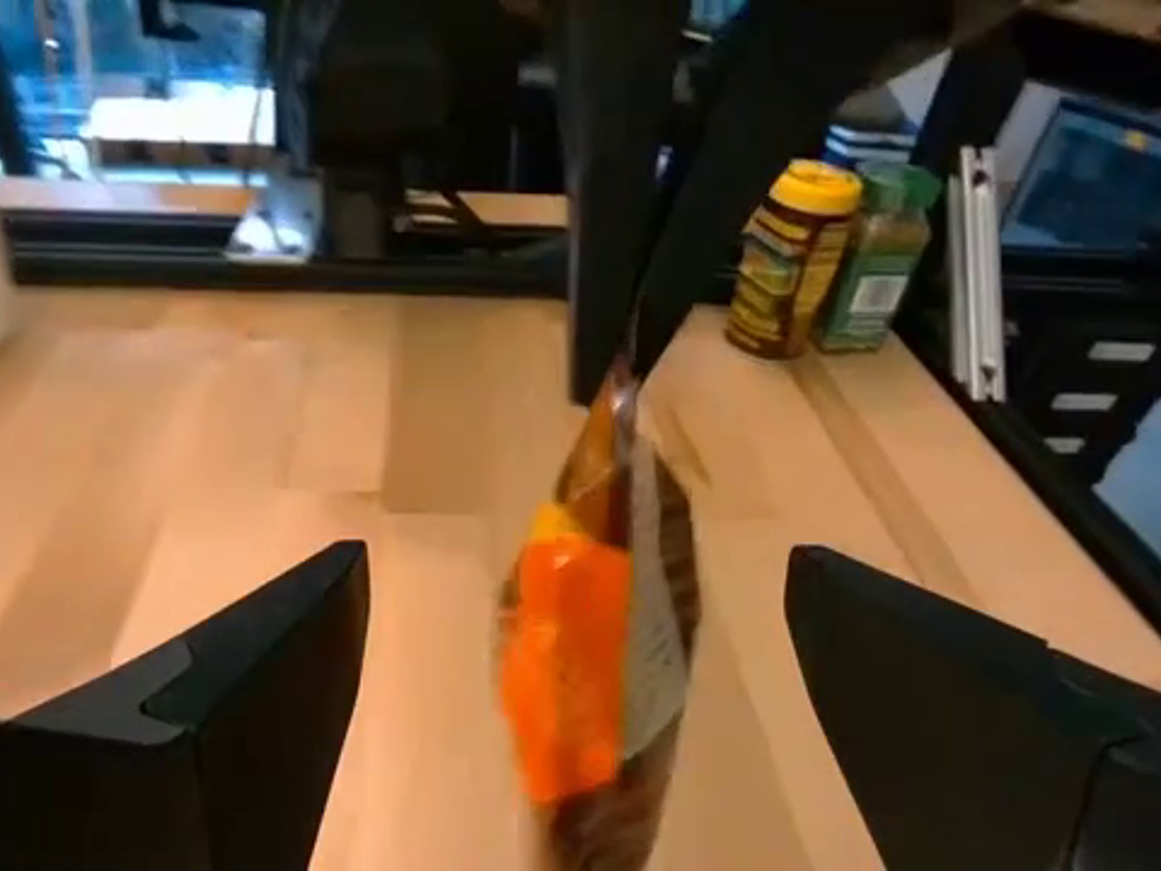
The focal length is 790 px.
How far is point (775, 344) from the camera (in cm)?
46.4
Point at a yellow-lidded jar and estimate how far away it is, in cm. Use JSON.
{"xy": [799, 226], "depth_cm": 42.3}
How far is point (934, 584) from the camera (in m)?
0.337
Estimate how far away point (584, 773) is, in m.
0.127
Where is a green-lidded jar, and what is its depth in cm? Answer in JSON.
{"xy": [891, 238], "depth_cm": 44.4}
